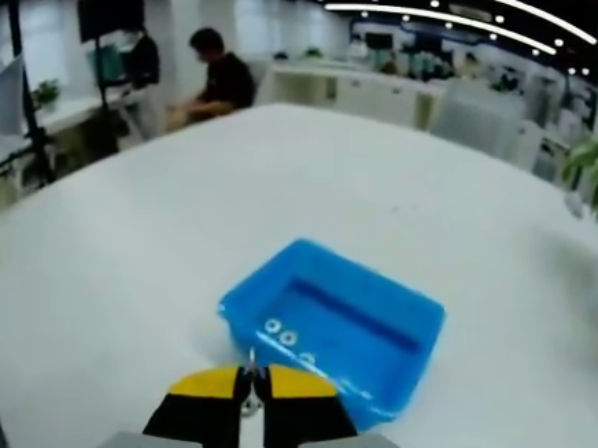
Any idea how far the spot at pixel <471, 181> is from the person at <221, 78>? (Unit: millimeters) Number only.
1696
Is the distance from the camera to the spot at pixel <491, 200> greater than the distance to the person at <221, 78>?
No
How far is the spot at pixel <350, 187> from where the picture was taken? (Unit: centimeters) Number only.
53.1
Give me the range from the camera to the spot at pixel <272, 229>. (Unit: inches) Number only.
16.3
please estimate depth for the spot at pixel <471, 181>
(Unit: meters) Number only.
0.602
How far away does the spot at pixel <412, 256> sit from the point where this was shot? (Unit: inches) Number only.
14.9
